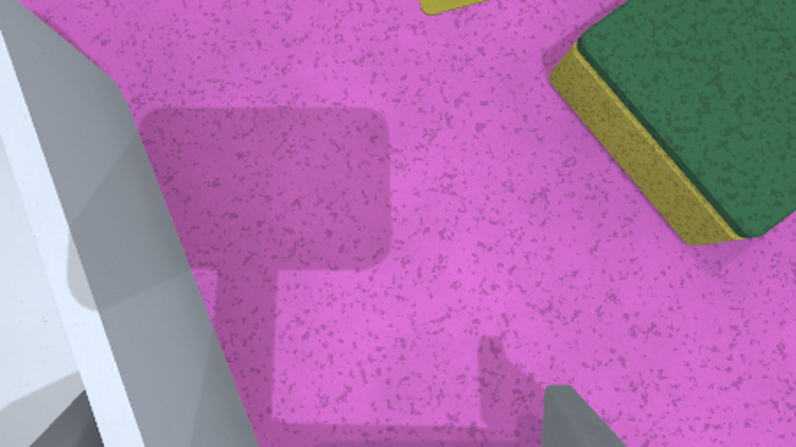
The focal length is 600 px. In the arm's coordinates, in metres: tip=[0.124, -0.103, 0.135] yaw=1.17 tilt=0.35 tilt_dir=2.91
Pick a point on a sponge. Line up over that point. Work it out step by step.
Sponge: pixel (724, 71)
Where the gripper would land: (342, 383)
Gap right in the image ≈ 0.108 m
Gap up in the image ≈ 0.090 m
Image right, in the arm's axes = (cos(yaw), sin(yaw)) = (cos(1.17), sin(1.17)) = (0.390, 0.921)
Image up, in the arm's axes = (-sin(yaw), cos(yaw)) = (-0.921, 0.390)
Move = gap right · image right + gap up · image up = 0.108 · (0.390, 0.921) + 0.090 · (-0.921, 0.390) = (-0.041, 0.135) m
Target = tip + move = (0.124, -0.103) + (-0.041, 0.135) = (0.083, 0.032) m
Distance to move = √((-0.041)² + 0.135²) = 0.141 m
Already lined up (within 0.02 m)? 0.141 ≥ 0.02, so no
